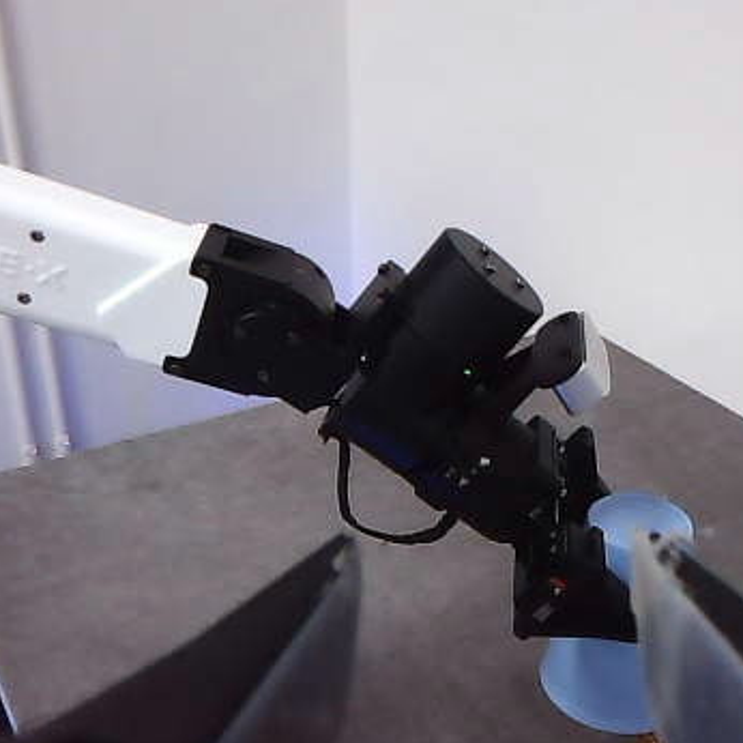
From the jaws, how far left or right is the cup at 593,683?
I'd say 0.042 metres to the right.
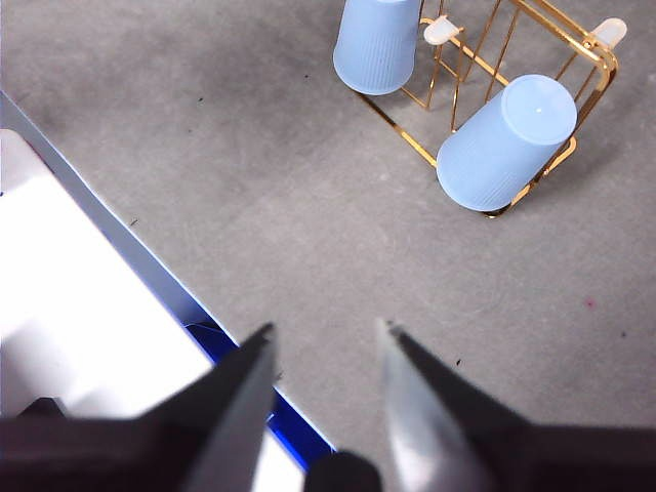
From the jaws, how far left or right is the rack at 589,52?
I'd say 0.175 metres to the right.
